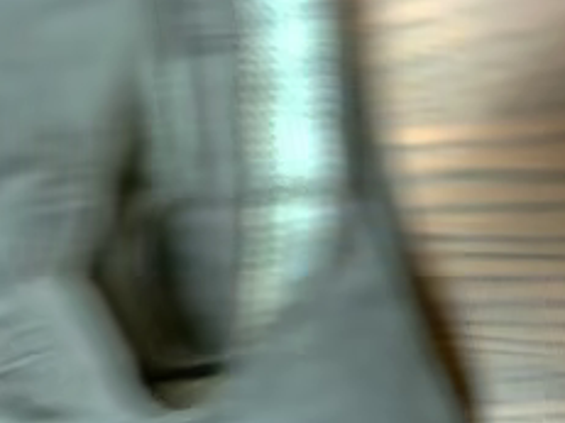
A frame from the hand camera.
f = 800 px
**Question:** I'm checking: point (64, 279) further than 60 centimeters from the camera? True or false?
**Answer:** False

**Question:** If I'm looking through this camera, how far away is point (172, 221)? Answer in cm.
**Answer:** 25.3

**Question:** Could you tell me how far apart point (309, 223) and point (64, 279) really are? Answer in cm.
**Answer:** 9.3

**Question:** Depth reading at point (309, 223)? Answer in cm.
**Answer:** 23.9

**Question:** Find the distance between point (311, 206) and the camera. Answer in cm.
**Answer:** 23.7

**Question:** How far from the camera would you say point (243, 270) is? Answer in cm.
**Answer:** 25.0

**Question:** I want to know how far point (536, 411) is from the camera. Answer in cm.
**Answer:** 23.7

